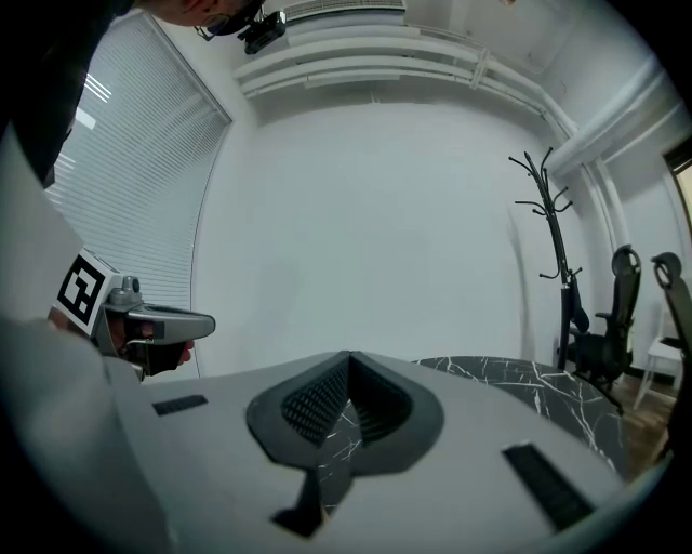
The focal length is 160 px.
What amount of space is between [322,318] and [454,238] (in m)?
0.89

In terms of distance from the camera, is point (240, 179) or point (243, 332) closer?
point (243, 332)

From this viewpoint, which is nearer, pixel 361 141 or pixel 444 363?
pixel 444 363

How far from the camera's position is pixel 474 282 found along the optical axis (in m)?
0.81

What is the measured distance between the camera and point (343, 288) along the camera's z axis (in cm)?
88.1

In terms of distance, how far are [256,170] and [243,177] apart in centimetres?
12.5

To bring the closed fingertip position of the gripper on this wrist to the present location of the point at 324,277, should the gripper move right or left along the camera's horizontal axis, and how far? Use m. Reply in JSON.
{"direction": "left", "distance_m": 0.144}

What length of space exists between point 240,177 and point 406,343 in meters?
1.65

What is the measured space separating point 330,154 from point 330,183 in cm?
27.2

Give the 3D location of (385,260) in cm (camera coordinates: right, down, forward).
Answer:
(18.4, -6.9, 87.8)

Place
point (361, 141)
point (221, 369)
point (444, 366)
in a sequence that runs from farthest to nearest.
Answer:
1. point (361, 141)
2. point (221, 369)
3. point (444, 366)

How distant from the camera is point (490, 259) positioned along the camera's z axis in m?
0.81

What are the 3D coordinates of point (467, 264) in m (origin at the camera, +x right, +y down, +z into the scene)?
(0.671, -0.048, 0.826)

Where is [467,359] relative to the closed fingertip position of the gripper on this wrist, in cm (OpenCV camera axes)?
(52.1, 33.3, 47.3)

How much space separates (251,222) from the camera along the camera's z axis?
3.269 feet

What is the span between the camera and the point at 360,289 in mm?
871

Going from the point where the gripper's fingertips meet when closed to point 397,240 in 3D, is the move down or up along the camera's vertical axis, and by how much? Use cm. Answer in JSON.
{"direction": "up", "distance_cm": 23.3}

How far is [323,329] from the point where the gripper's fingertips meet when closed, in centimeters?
81.3

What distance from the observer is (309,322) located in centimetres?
87.4

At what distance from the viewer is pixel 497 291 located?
0.78 meters

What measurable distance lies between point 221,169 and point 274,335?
3.874 feet

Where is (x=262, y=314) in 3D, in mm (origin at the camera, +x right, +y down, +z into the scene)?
(-550, 255, 906)

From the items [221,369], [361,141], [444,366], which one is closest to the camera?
[444,366]

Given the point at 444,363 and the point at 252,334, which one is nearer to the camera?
the point at 444,363

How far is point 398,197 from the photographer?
91.2 cm

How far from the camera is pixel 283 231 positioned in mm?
959

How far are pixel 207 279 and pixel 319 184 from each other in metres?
0.91
